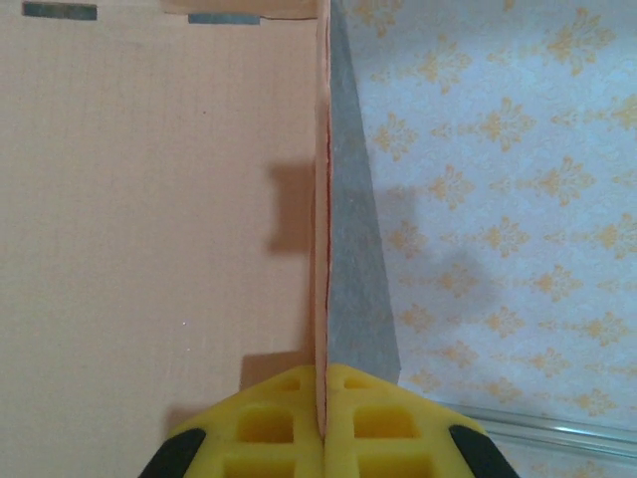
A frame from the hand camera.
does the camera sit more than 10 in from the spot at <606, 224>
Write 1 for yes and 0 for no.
1
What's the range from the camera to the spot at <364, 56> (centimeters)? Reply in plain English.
The distance between the lens and the spot at <364, 56> is 43.2 cm.
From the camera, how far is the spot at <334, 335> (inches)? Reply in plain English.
The spot at <334, 335> has a depth from the camera of 14.9 in.
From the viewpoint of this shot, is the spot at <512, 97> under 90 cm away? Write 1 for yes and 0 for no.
1
